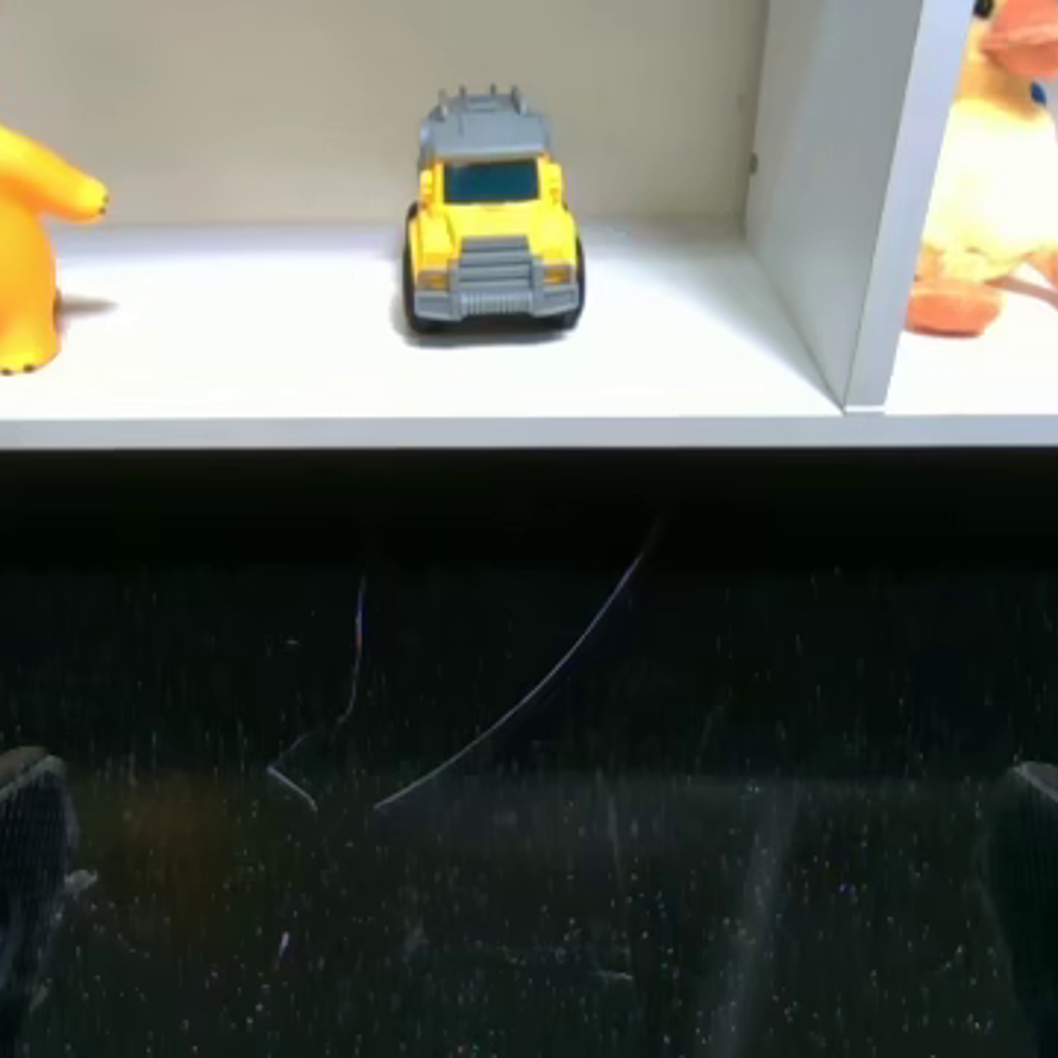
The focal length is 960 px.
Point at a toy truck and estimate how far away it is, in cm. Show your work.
Pixel: (495, 245)
Edge pixels: (409, 211), (568, 211)
Size in pixels = 568 - 409 = 159 px
Real size ≈ 5.4 cm
Distance from the camera = focal length · real size / size in pixels = 960 · 5.4 / 159 = 32.6 cm
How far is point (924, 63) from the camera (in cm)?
23.8
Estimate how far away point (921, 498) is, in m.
0.43
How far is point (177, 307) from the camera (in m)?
0.37
